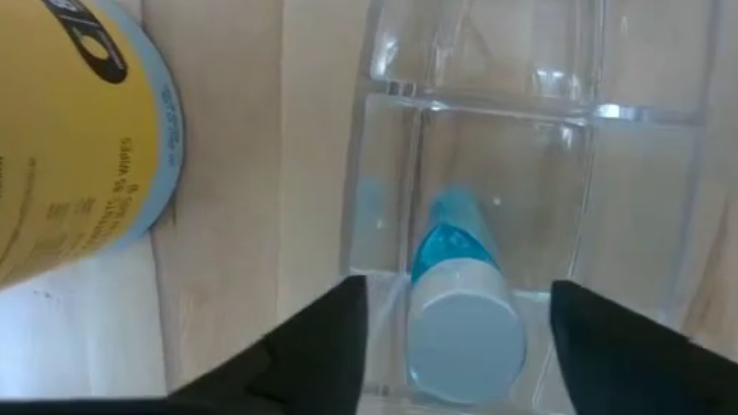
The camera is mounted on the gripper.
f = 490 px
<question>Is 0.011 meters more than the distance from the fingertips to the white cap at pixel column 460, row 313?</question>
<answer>no</answer>
